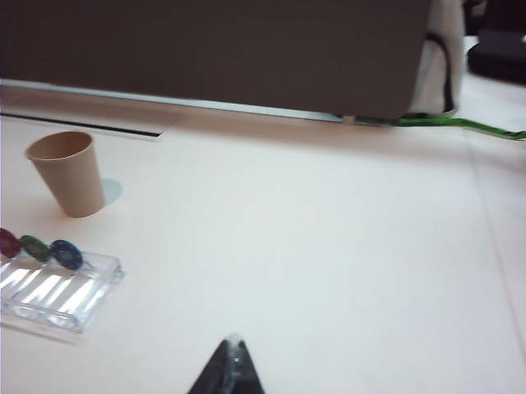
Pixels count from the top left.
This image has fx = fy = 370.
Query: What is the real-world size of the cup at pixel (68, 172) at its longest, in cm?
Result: 11.1 cm
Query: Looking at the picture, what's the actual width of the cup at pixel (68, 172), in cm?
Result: 6.8 cm
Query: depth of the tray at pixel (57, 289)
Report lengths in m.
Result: 0.394 m
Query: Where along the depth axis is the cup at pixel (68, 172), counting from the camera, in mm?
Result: 443 mm
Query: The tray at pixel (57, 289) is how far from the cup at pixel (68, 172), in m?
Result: 0.135 m
